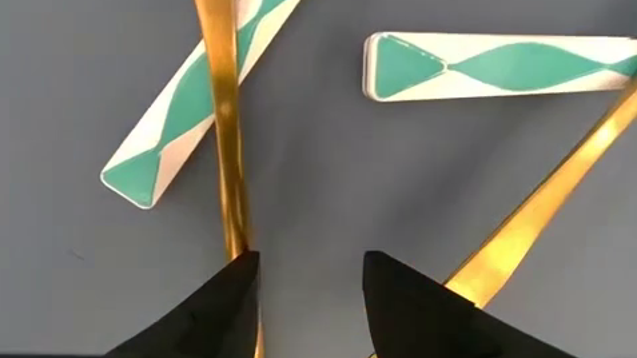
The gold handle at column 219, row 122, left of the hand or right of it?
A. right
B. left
B
